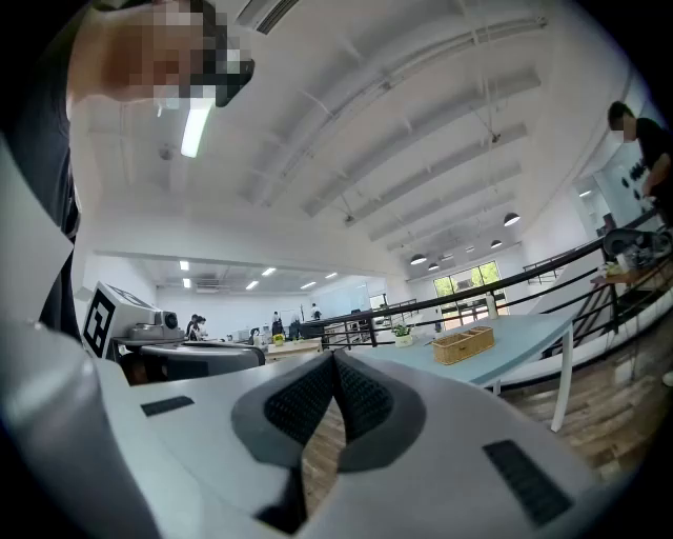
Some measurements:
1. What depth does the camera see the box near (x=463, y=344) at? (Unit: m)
0.6
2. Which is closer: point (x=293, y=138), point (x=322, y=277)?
point (x=293, y=138)
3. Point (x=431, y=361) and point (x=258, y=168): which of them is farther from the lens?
point (x=258, y=168)
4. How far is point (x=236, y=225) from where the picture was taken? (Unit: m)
2.5
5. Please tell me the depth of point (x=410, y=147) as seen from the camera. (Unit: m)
2.5
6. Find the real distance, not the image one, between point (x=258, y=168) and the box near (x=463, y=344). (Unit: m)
3.3
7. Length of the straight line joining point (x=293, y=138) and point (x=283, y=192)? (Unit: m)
1.0
